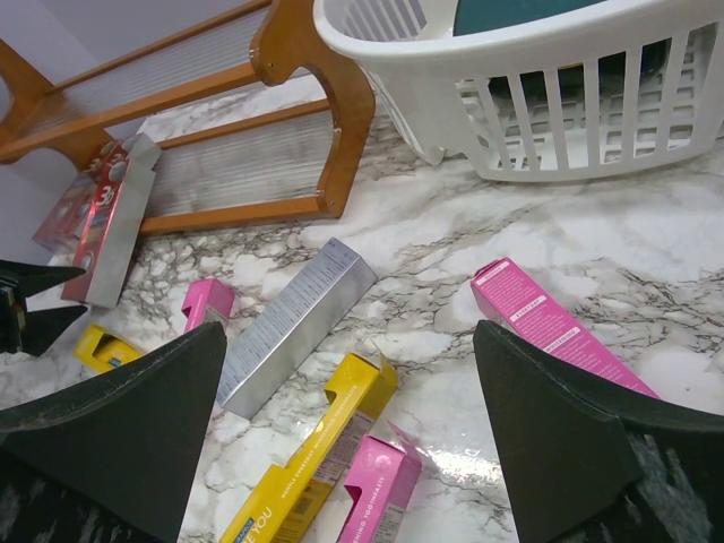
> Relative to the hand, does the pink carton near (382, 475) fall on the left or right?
right
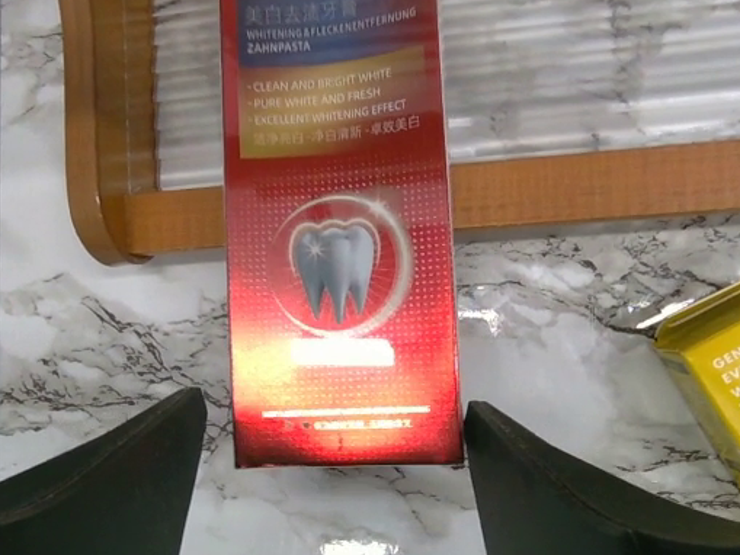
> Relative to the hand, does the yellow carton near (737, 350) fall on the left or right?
right
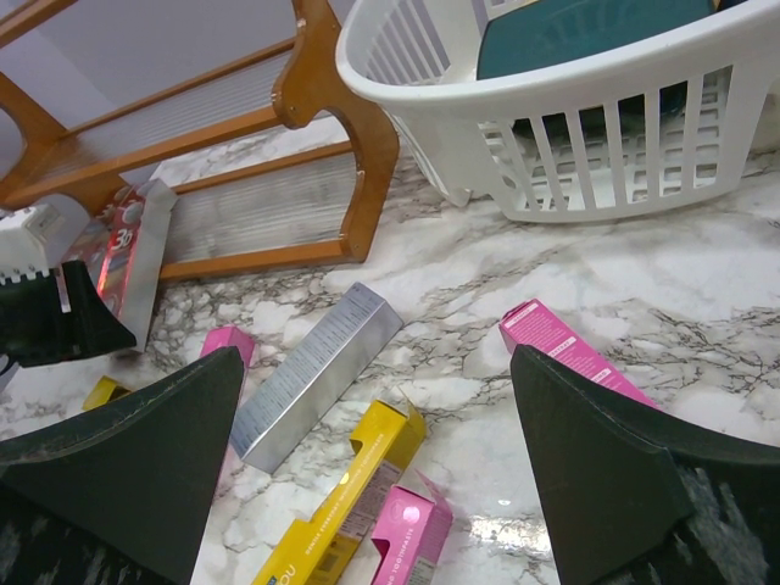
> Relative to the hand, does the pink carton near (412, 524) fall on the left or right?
right
